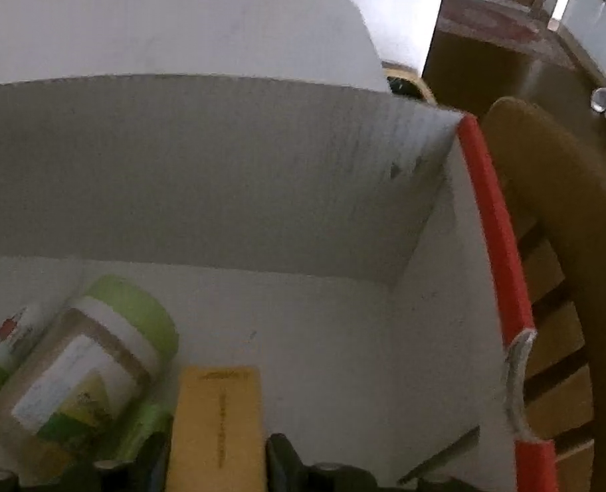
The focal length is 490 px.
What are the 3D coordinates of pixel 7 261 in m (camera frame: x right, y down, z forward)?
(-0.151, 0.003, 0.229)

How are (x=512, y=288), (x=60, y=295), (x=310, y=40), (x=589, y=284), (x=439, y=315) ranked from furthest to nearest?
(x=310, y=40), (x=589, y=284), (x=60, y=295), (x=439, y=315), (x=512, y=288)

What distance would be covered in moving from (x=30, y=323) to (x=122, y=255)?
0.191ft

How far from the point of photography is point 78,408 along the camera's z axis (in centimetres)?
14.9

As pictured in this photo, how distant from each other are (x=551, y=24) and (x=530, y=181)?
258.9cm

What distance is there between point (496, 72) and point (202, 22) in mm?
1781

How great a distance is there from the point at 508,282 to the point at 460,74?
1867 mm

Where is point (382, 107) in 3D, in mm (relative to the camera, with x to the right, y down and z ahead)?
(28, -49, 171)

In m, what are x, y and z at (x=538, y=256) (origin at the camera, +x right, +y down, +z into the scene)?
(0.165, 0.001, 0.326)

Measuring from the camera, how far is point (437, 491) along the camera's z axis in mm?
80

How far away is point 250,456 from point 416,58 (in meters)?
1.22

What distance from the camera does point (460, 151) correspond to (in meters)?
0.17

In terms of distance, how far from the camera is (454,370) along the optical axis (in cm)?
15.3

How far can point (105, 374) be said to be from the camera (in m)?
0.16

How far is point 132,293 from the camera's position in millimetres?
179

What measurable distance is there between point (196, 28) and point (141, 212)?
24.8cm

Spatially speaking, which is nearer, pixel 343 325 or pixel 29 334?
pixel 29 334

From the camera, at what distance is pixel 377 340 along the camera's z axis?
0.731 ft

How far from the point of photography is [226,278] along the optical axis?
23.5cm

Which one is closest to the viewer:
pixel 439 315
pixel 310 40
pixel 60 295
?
pixel 439 315

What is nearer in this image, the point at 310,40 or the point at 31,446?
the point at 31,446

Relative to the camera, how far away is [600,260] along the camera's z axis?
0.893 ft

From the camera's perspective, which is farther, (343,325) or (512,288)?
(343,325)
